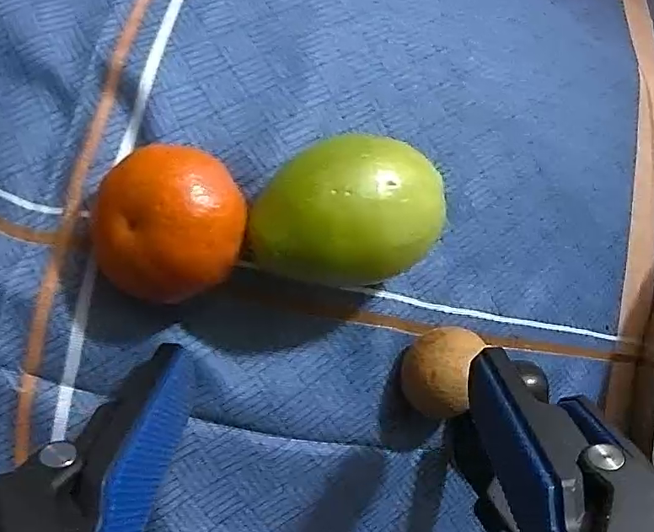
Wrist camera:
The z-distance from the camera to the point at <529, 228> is 17 cm.
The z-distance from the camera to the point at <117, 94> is 13 cm.
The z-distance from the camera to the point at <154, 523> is 12 cm.
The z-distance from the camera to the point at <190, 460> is 13 cm.
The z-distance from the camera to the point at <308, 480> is 14 cm.
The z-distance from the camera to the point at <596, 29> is 19 cm.
